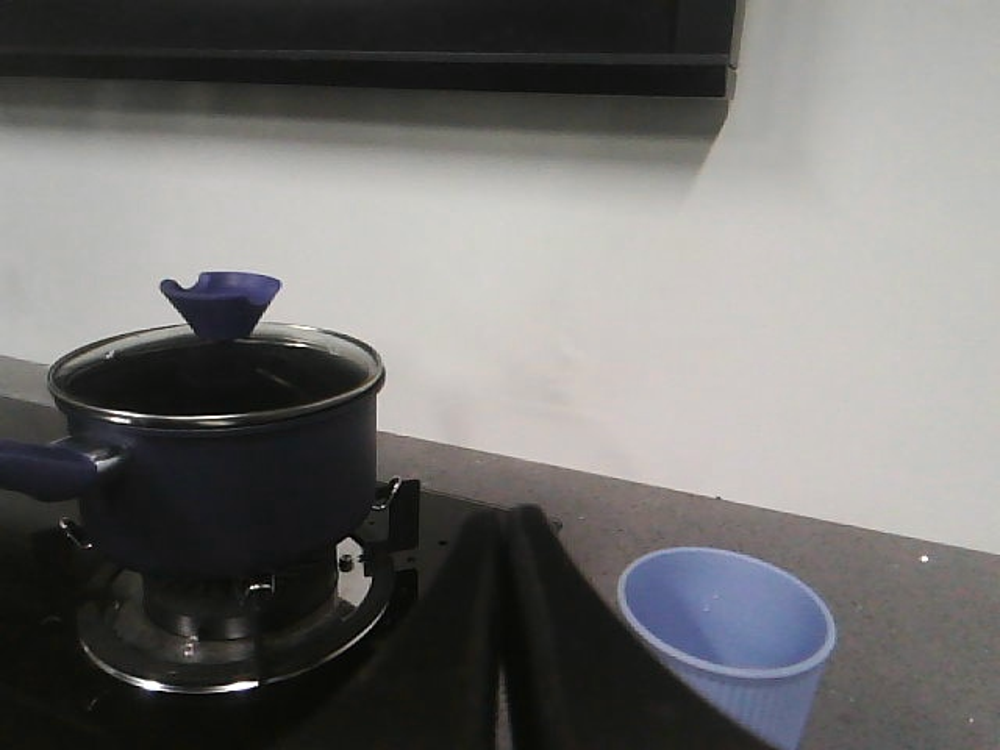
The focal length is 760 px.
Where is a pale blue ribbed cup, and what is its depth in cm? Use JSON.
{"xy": [730, 621], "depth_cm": 34.0}
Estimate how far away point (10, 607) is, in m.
0.45
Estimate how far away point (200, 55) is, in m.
0.62
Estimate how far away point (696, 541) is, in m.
0.55
